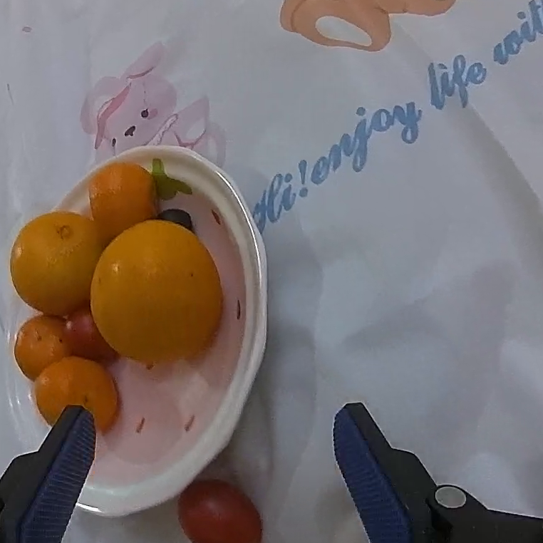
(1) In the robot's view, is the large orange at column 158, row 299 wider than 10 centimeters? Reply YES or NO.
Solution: NO
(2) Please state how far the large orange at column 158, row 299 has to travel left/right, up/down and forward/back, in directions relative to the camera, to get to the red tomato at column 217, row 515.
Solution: 2.4 centimeters to the right, then 8.8 centimeters down, then 1.1 centimeters back
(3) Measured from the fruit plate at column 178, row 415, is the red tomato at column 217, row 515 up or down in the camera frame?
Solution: down
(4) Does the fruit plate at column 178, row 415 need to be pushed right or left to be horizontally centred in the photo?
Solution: right
